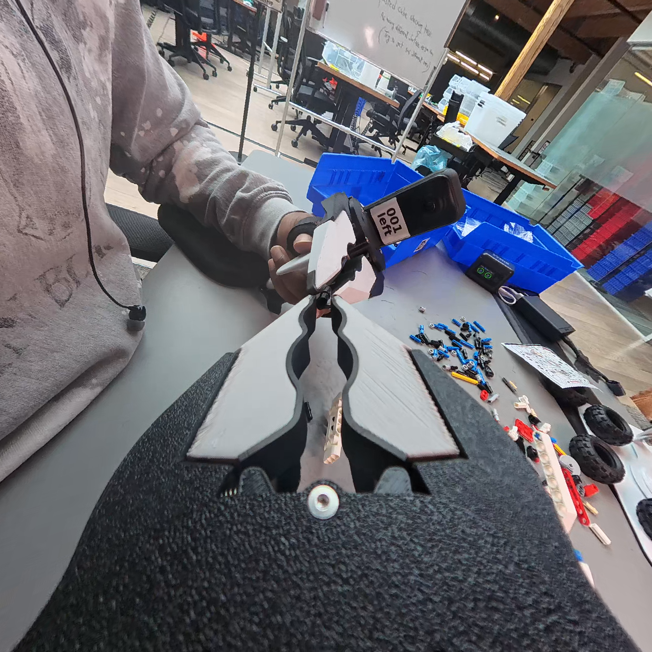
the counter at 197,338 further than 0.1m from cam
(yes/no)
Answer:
yes
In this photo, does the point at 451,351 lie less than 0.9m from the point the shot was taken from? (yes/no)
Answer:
yes
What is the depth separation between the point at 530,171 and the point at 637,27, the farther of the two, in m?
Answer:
1.457m
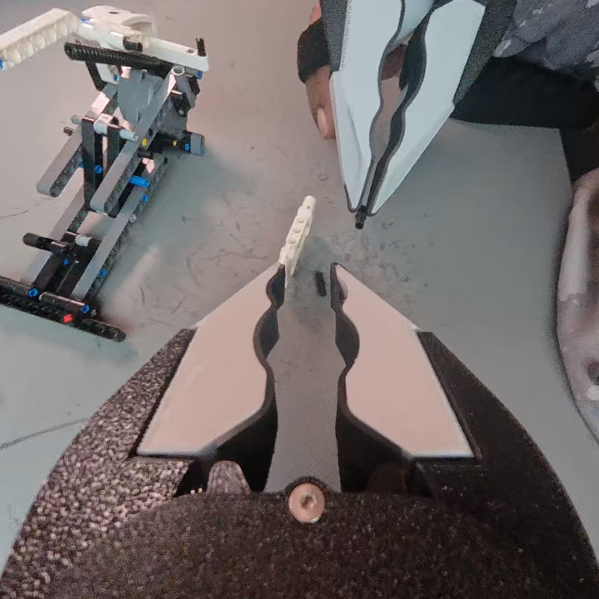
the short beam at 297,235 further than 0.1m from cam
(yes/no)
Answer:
yes
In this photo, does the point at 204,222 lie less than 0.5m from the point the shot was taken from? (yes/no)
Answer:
yes
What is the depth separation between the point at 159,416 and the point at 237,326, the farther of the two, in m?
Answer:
0.027m
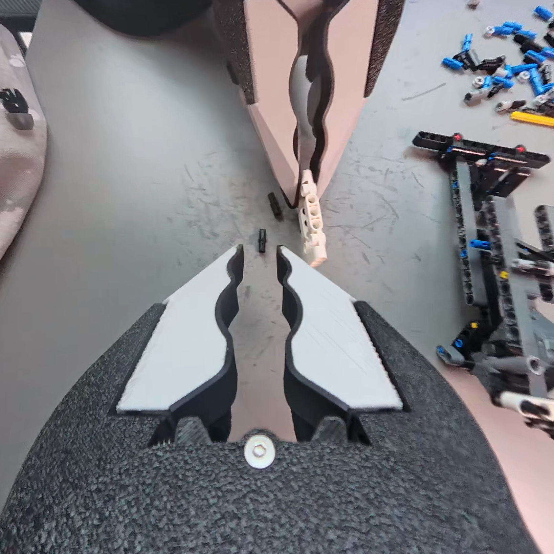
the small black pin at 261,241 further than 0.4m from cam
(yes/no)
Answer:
no
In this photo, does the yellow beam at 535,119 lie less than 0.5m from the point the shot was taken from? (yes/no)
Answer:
yes
